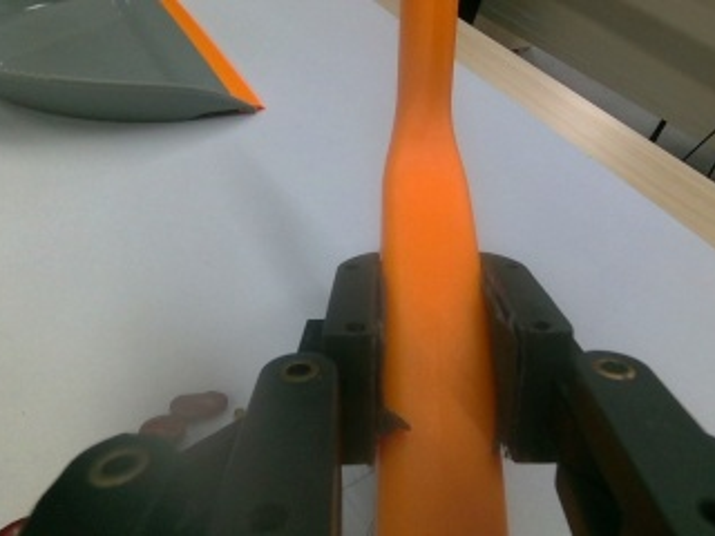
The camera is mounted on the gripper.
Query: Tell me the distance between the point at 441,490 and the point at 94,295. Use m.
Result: 0.156 m
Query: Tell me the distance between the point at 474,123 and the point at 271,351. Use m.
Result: 0.196 m
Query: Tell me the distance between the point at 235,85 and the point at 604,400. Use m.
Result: 0.274 m
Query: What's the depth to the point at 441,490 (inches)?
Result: 2.9 in
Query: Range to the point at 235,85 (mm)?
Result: 284 mm
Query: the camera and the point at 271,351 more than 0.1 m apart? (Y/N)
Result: Y
